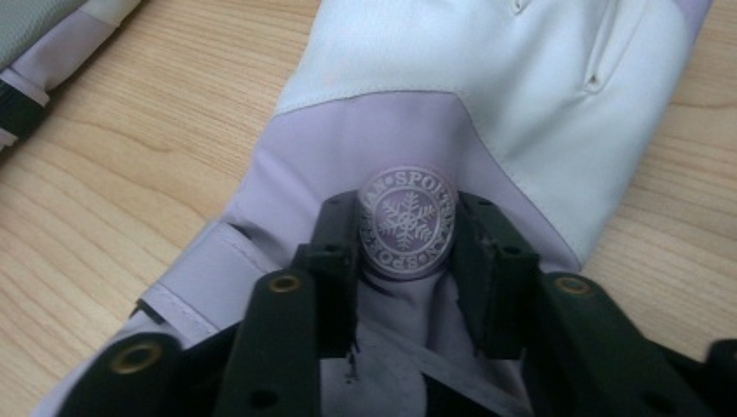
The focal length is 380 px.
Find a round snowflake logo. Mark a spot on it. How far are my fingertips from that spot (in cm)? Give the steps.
Where the fingertips would meet: at (397, 237), depth ≈ 11.2 cm
Round snowflake logo: at (407, 197), depth ≈ 9.1 cm
Forward = object depth − fingertip depth = 9.1 − 11.2 = -2.1 cm
Right of the fingertips ≈ 0.1 cm
Down from the fingertips ≈ -1.1 cm
Total distance = √(forward² + right² + down²) = √((-2.1)² + 0.1² + (-1.1)²) = 2.4 cm
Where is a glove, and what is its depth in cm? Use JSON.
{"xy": [54, 30], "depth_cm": 15.1}
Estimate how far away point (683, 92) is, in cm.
12.8
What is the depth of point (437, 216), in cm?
9.2
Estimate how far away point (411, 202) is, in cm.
9.1
